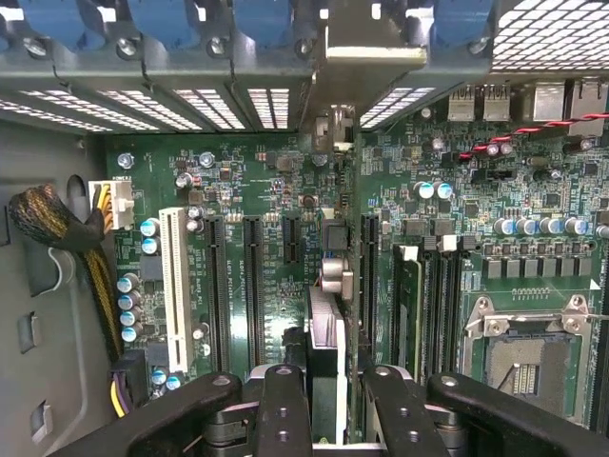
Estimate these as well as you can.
Q: For the point at (487, 157) and the point at (58, 411), whose distance to the camera is larger?
A: the point at (487, 157) B: the point at (58, 411)
A: A
Q: What's the camera's distance to the point at (266, 114)?
A: 14.4cm B: 7.4cm
A: A
Q: Quick one: how much further out is the point at (287, 258) than the point at (82, 66)?
A: 38.7cm B: 10.9cm C: 20.6cm
A: B
Q: Please tell me the depth of the point at (185, 300) as seen from the camera.
A: 38.9cm B: 19.4cm
A: B
Q: Tell me the distance from the viewpoint to the point at (154, 160).
A: 8.0cm B: 12.4cm C: 5.2cm D: 19.3cm
A: D
Q: The point at (266, 114) from the point at (185, 300), distance?
A: 5.6cm B: 10.6cm C: 20.2cm
A: B
Q: Quick check: how far is the point at (58, 411) from the point at (82, 66)?
A: 2.0cm B: 15.0cm C: 7.7cm D: 4.0cm
A: B
